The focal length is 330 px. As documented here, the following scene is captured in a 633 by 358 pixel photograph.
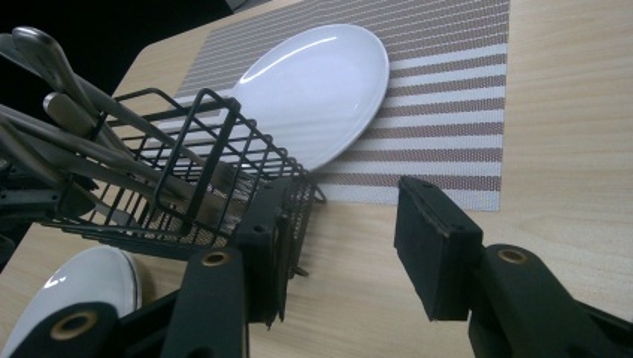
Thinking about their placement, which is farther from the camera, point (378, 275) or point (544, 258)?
point (378, 275)

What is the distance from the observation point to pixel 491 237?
8.04 inches

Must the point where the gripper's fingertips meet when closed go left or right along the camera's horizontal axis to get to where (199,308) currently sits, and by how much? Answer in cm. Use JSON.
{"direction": "left", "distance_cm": 2.9}

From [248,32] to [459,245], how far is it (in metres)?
0.497

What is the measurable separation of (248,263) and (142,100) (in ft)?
1.880

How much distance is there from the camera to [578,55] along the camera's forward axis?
0.766 feet

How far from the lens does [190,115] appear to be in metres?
0.151

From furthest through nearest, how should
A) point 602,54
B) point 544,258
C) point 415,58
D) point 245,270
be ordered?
point 415,58, point 602,54, point 544,258, point 245,270

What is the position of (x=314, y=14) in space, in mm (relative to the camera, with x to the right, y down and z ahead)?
(-3, -218, 425)

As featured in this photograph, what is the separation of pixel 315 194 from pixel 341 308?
0.311 ft

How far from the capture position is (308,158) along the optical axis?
296 mm

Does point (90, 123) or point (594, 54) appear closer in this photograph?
point (90, 123)

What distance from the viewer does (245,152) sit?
18.6 cm

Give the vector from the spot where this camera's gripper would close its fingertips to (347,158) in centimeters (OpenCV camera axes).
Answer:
(1.8, -2.5, 17.4)

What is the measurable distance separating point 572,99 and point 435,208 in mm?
213

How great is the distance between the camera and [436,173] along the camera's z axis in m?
0.241

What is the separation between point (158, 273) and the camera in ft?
1.081

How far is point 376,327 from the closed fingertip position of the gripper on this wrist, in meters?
0.137

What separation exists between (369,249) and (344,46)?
0.222 m

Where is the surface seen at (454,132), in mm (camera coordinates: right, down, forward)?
(107, -37, 250)

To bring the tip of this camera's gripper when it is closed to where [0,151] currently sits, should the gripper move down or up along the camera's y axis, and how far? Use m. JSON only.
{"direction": "up", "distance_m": 0.020}

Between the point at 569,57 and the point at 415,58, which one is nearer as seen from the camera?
the point at 569,57

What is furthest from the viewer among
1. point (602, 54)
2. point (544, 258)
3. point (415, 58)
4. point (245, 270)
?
point (415, 58)

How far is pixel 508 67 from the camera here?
0.255m

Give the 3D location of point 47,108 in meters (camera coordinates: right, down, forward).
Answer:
(-0.137, -0.037, 0.164)

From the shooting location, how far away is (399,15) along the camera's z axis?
34.5 centimetres

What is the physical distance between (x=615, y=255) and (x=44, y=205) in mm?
323
